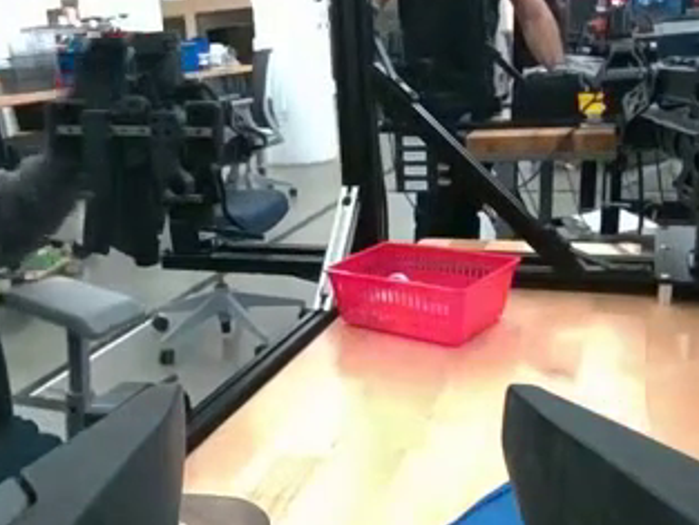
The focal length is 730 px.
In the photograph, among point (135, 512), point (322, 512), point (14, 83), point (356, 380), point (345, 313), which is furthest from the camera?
point (14, 83)

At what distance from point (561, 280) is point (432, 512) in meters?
0.411

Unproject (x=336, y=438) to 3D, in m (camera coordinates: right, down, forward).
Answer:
(-0.010, 0.122, 0.497)

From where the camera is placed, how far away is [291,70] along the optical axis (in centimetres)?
529.4

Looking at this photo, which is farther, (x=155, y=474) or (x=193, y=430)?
(x=193, y=430)

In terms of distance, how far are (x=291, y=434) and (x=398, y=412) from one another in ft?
0.263

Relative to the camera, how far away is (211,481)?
17.91 inches

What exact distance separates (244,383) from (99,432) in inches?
20.10

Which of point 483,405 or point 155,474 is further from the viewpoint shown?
point 483,405

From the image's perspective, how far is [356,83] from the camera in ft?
2.540

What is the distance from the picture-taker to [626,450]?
3.28 inches

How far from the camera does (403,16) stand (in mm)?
2407

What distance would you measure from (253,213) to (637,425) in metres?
2.251

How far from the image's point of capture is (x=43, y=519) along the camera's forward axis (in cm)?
6.2

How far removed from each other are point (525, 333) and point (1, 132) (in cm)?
367.6

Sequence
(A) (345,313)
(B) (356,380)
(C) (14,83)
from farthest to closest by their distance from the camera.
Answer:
(C) (14,83), (A) (345,313), (B) (356,380)

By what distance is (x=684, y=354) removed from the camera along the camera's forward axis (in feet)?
1.963

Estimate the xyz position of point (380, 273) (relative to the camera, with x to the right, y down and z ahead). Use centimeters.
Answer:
(3.0, 1.2, 75.0)

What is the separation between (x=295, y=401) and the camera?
1.828 feet

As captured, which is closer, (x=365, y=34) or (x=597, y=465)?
(x=597, y=465)

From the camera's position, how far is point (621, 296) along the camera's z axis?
0.732 metres

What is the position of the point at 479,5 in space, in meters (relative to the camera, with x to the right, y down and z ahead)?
(0.396, -0.799, 2.334)

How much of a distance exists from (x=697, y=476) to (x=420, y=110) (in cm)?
71.5
